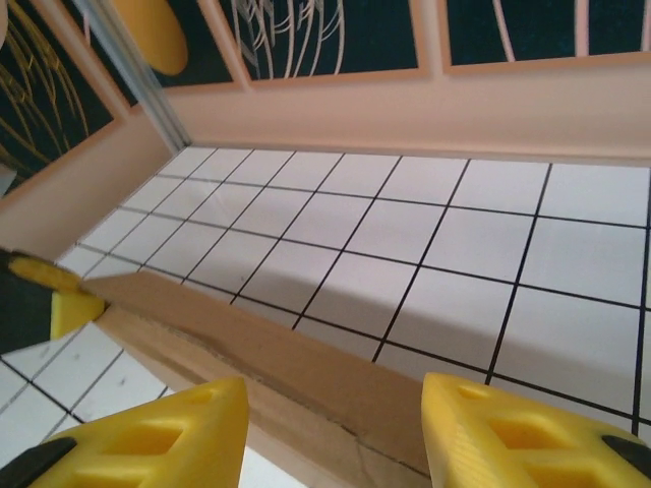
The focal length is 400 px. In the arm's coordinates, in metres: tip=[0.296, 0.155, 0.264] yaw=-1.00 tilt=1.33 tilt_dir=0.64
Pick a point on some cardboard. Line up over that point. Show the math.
Cardboard: pixel (342, 412)
Going straight down, the gripper lands: below the image
Gap right in the image ≈ -0.020 m
Gap up in the image ≈ 0.040 m
Image right, in the arm's axes = (cos(yaw), sin(yaw)) = (cos(-1.00), sin(-1.00)) = (0.540, -0.841)
Image up, in the arm's axes = (-sin(yaw), cos(yaw)) = (0.841, 0.540)
Move = gap right · image right + gap up · image up = -0.020 · (0.540, -0.841) + 0.040 · (0.841, 0.540) = (0.023, 0.038) m
Target = tip + move = (0.296, 0.155) + (0.023, 0.038) = (0.319, 0.193) m
Length of the move = √(0.023² + 0.038²) = 0.044 m
Lined up to begin with (within 0.02 m)? 0.044 ≥ 0.02, so no
